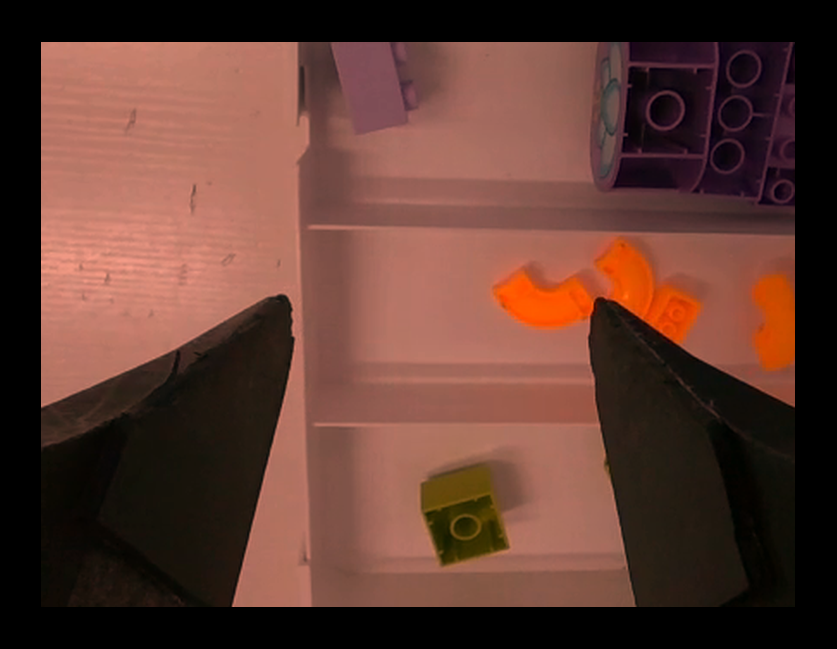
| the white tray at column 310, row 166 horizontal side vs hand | left |
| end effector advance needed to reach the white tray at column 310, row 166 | 3.8 inches |
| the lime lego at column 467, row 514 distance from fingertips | 6.8 inches |
